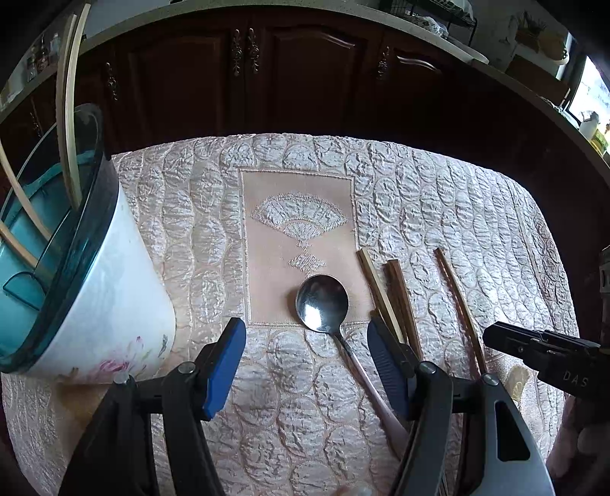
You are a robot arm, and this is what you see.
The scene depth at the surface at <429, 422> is 4.8 cm.
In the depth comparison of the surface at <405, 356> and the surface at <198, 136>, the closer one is the surface at <405, 356>.
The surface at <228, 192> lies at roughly 18.8 cm from the camera.
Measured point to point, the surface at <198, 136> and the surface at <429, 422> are 84.6 cm apart.
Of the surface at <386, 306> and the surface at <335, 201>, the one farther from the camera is the surface at <335, 201>.
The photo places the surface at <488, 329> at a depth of 13.9 cm.
